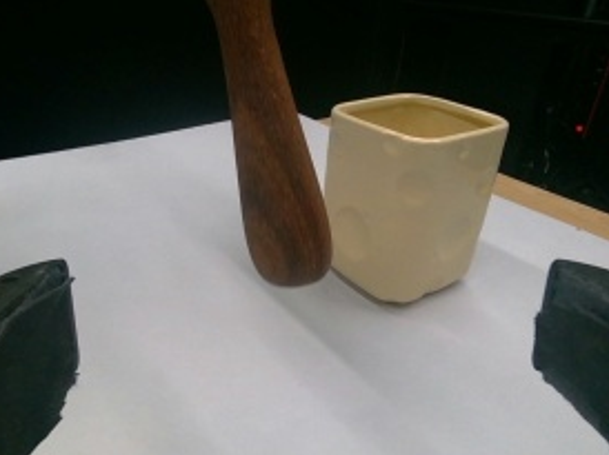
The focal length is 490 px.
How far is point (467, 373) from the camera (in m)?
0.25
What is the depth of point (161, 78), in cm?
73.6
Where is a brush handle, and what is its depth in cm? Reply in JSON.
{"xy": [272, 167], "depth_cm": 16.4}
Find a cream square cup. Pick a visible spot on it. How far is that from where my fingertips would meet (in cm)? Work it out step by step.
Where the fingertips would meet: at (301, 272), depth ≈ 11.2 cm
Cream square cup: at (410, 196), depth ≈ 25.7 cm
Ahead = object depth - fingertip depth = 25.7 - 11.2 = 14.5 cm
Right of the fingertips ≈ 6.9 cm
Down from the fingertips ≈ -3.2 cm
Straight-line distance = sqrt(ahead^2 + right^2 + down^2) = sqrt(14.5^2 + 6.9^2 + (-3.2)^2) = 16.4 cm
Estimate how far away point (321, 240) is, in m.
0.17
